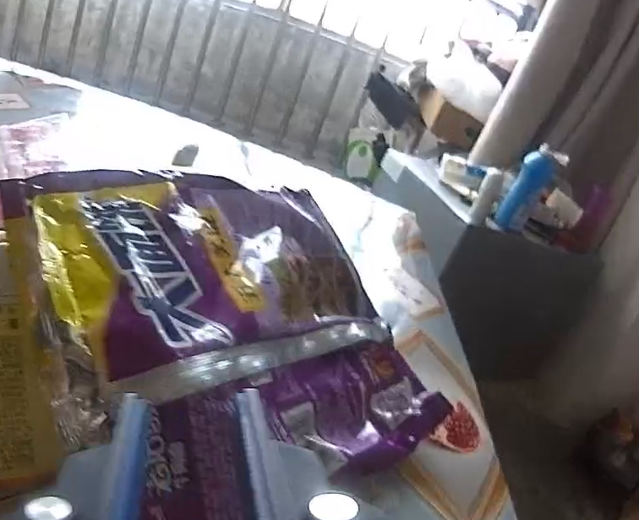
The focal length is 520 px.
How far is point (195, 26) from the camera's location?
2125 millimetres

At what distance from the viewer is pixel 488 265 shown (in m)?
1.118

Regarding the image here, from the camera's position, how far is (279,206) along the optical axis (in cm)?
29.0

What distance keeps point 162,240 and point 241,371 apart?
0.067 m

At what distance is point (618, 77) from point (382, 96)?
0.896 meters

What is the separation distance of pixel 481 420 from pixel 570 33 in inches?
50.22

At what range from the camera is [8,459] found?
0.178 meters

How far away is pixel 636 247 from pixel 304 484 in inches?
58.82

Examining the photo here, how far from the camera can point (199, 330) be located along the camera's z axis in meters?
0.210

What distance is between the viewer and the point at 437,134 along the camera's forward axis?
66.65 inches

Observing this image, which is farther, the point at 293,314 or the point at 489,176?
the point at 489,176

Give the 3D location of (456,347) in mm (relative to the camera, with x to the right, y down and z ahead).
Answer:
(127, 77, 459)

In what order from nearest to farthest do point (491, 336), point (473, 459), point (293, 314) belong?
point (293, 314)
point (473, 459)
point (491, 336)

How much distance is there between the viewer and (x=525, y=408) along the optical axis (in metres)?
1.298

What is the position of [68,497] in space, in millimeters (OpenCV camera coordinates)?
(-39, 39, 71)

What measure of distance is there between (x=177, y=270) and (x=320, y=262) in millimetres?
106

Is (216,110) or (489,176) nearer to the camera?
(489,176)

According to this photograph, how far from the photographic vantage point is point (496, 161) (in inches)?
56.68

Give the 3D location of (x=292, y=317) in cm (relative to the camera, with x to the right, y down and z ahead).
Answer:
(-1.3, 2.9, 26.7)

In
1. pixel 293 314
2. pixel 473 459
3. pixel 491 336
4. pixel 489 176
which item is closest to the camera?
pixel 293 314

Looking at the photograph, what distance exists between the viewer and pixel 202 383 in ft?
0.647

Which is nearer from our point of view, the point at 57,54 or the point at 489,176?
the point at 489,176

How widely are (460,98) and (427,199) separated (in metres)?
0.606
